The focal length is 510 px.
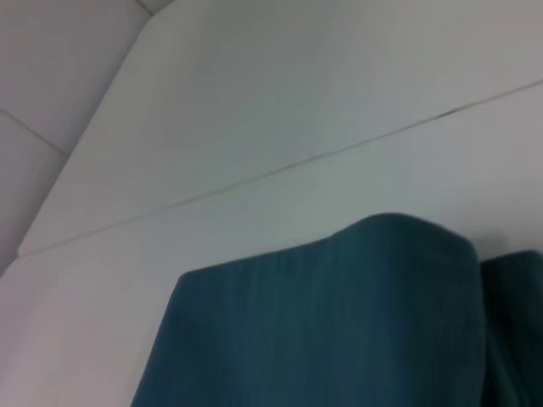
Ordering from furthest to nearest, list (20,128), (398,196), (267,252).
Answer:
(20,128) > (267,252) > (398,196)

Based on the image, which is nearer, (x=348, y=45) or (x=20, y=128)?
(x=348, y=45)

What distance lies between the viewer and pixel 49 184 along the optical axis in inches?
35.76

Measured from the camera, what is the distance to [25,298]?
664 mm

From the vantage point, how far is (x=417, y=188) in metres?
0.33

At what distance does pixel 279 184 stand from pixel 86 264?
0.956 ft

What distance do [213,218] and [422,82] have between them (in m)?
0.21

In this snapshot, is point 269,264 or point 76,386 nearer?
point 269,264

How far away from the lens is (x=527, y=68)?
32.6cm

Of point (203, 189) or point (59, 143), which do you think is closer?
point (203, 189)

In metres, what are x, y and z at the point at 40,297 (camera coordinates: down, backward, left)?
(0.112, -0.634, 0.288)

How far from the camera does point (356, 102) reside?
1.399 ft

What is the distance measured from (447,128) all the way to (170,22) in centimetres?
76.4

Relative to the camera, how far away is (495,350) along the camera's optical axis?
23.0 cm

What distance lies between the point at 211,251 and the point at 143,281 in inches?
3.57

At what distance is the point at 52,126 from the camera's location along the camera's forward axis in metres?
0.92

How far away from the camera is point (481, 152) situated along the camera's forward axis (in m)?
0.31

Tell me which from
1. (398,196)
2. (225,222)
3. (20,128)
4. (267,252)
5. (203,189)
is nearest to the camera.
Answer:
(398,196)

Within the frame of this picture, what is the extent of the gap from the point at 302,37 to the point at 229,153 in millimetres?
158

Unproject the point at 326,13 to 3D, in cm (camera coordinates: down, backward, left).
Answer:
(-20.9, -56.1, -5.4)

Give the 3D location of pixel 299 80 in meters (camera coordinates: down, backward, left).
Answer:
(-0.126, -0.513, -0.024)

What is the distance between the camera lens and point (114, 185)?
685 millimetres

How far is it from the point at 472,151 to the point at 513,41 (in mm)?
91
